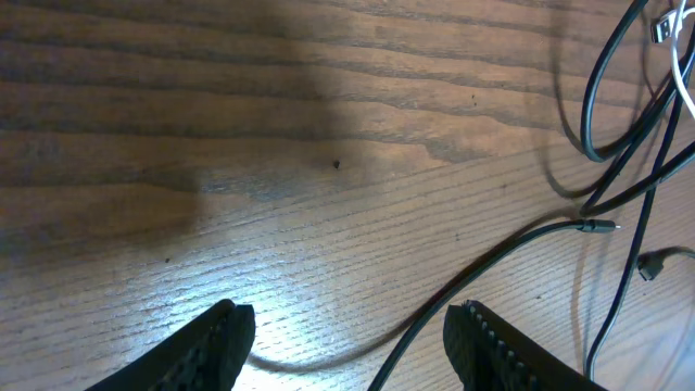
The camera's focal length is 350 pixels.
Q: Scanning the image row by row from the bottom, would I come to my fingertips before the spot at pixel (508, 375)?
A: No.
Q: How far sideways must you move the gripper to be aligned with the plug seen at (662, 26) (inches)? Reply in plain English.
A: With respect to the gripper tips, the lateral displacement of the plug seen at (662, 26) is 8.1 in right.
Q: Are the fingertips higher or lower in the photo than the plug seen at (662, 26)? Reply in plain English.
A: The fingertips are lower in the photo.
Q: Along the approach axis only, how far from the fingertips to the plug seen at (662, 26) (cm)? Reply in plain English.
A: The axial distance from the jaws to the plug seen at (662, 26) is 18.5 cm.
